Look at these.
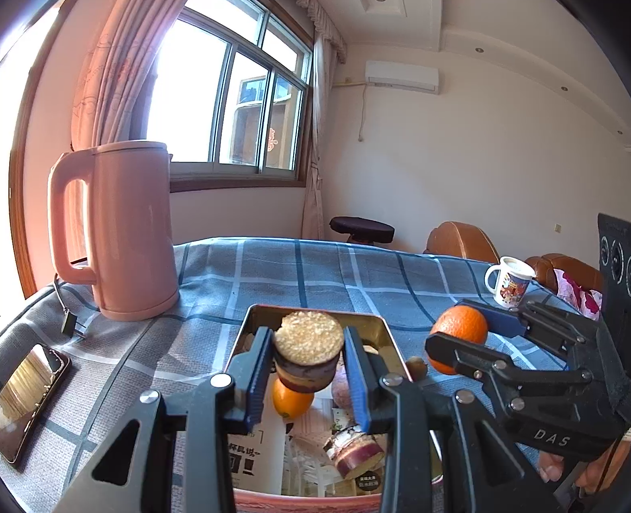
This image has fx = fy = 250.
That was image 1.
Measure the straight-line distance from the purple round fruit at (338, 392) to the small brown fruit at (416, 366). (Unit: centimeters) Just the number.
10.5
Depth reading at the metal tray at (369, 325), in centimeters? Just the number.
27.0
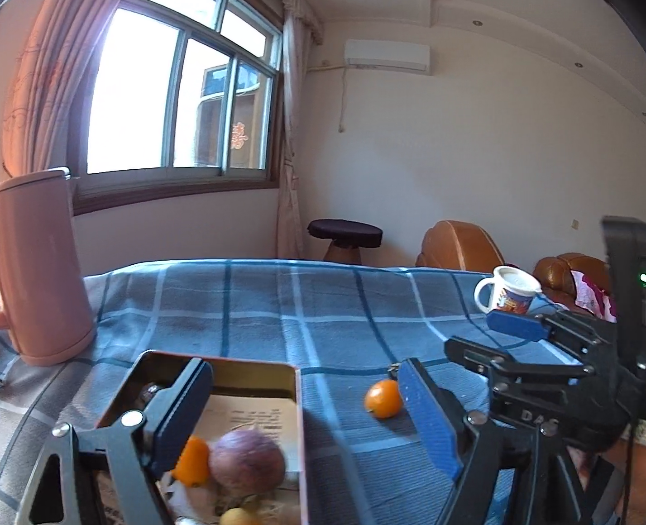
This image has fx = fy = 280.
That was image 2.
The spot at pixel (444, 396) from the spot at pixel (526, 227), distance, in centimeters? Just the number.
280.0
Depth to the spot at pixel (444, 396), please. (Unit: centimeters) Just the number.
8.7
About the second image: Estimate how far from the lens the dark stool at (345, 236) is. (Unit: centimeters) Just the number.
210.0
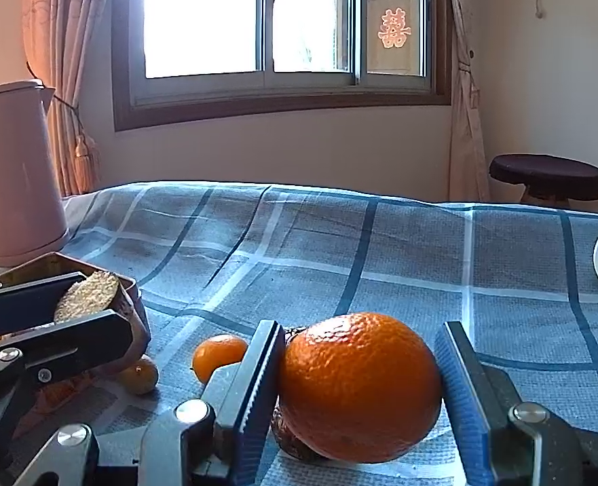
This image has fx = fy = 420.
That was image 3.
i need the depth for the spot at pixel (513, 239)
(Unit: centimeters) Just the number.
37.1
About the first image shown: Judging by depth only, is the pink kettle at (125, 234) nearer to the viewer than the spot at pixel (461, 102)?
yes
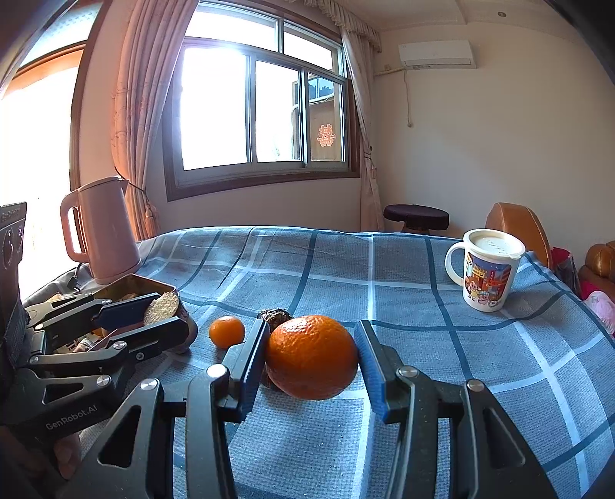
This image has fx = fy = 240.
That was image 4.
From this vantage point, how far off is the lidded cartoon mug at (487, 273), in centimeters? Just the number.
24.3
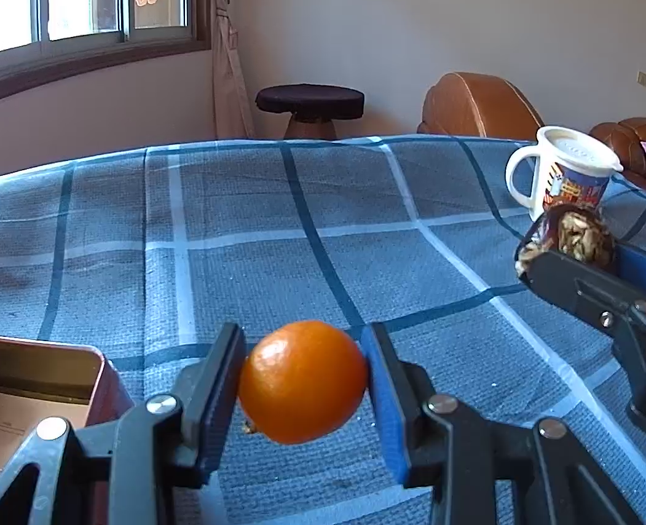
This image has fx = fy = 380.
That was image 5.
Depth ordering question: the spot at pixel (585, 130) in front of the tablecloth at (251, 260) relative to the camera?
no
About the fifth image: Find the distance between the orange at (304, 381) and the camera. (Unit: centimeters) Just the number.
9.7
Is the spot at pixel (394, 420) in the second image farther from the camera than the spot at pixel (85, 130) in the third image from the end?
no
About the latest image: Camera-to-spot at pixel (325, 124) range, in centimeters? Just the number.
198.6
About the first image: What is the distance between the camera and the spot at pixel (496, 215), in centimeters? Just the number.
206.4
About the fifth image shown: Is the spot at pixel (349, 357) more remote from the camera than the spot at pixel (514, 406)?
no
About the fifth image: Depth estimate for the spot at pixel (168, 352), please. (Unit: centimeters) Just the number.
19.7
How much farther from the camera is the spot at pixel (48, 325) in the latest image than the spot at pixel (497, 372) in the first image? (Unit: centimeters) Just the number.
11.8
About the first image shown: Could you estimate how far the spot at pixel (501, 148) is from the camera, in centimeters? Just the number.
185.9
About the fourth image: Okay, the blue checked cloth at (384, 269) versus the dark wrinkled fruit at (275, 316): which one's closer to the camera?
dark wrinkled fruit
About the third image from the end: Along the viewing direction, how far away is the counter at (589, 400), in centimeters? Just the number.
20.7
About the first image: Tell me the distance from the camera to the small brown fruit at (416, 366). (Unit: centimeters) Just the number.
22.7
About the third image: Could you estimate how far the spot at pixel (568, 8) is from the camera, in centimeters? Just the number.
171.6
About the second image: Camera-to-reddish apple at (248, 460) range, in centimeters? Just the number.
13.0
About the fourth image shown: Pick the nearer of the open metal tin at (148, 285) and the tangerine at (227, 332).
tangerine
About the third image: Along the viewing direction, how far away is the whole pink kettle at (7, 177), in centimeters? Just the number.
43.9
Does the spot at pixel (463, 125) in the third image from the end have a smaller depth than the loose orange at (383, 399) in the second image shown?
no
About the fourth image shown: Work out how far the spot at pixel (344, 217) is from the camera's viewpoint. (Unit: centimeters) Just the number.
226.7
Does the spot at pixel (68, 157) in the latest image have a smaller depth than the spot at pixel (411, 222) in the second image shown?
yes
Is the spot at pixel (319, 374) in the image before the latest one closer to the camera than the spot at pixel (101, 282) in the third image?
yes
